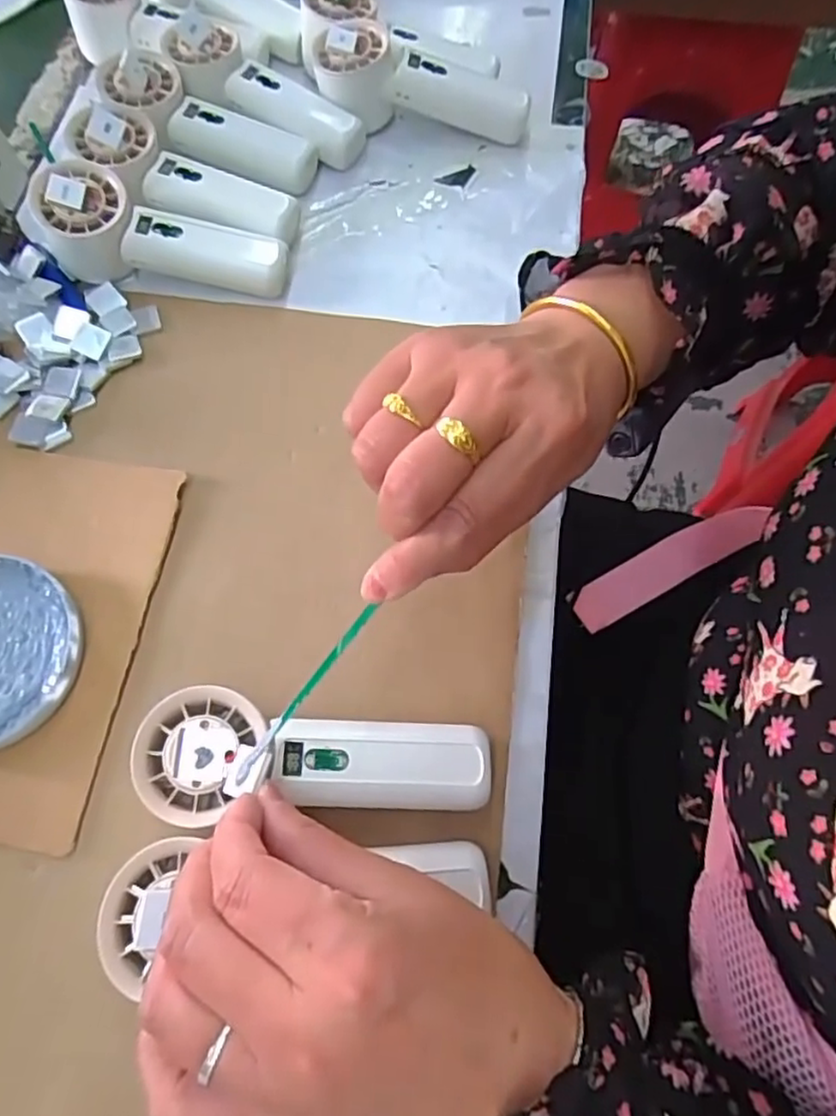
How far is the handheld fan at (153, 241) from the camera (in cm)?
43.0
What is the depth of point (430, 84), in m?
0.46
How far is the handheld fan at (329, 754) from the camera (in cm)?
30.4
